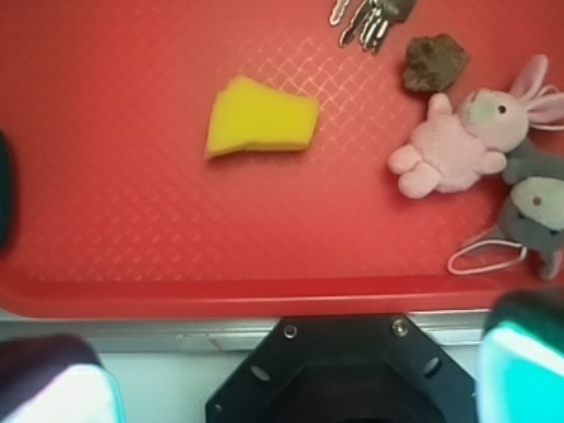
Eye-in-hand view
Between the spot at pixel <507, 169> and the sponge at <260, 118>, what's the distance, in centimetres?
13.6

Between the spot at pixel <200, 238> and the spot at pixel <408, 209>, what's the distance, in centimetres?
11.9

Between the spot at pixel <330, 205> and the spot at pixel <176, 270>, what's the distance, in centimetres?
9.4

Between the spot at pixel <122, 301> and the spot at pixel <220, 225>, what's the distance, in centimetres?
6.7

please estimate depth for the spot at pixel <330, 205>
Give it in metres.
0.282

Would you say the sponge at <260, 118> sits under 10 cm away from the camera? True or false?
false

